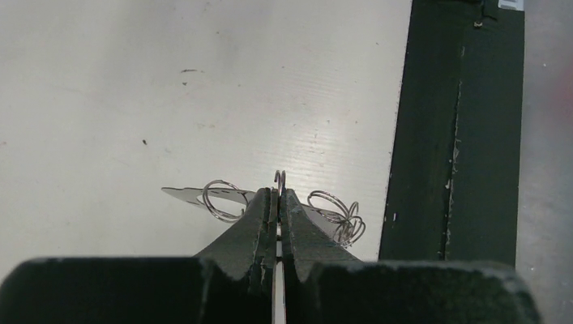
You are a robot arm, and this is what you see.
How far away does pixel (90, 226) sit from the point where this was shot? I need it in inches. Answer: About 13.8 inches.
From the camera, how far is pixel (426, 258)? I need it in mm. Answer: Roughly 337 millimeters from the viewpoint.
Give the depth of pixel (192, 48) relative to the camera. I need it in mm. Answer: Pixel (192, 48) sits about 399 millimeters away.
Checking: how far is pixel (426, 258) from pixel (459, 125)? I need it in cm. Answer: My estimate is 14.2 centimeters.
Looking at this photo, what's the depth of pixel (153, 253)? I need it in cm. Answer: Looks like 34.2 centimeters.
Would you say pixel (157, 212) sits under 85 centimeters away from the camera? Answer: Yes
